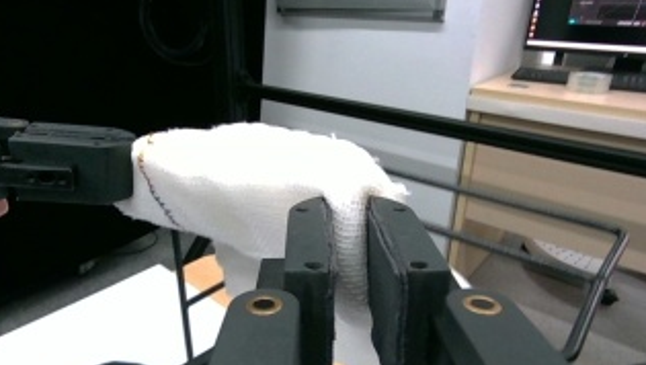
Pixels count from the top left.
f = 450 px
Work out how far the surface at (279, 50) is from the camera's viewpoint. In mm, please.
1702 millimeters, roughly.
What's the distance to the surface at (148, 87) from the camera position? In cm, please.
144.3 centimeters from the camera.
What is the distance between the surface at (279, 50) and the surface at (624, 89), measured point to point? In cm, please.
Best guess: 111.4 centimeters.
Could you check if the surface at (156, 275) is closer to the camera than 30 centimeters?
no
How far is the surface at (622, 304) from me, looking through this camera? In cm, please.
About 154.9 centimeters.
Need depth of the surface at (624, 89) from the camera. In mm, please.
It's about 1264 millimeters away.
